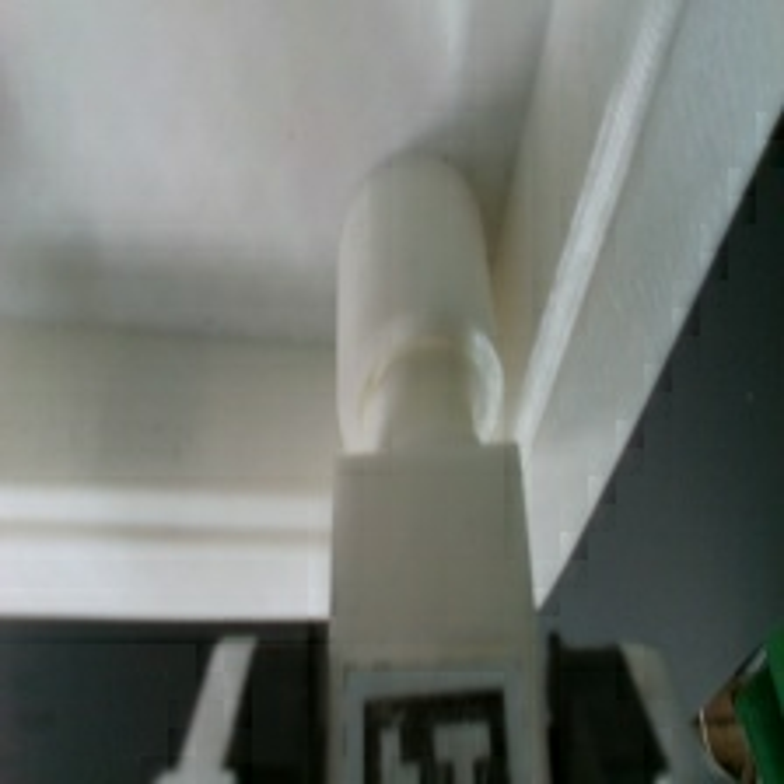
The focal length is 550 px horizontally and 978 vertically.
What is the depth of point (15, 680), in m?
0.21
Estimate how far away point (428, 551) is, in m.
0.07
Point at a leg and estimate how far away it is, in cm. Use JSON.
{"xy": [439, 386], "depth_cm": 8.6}
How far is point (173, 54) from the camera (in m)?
0.10
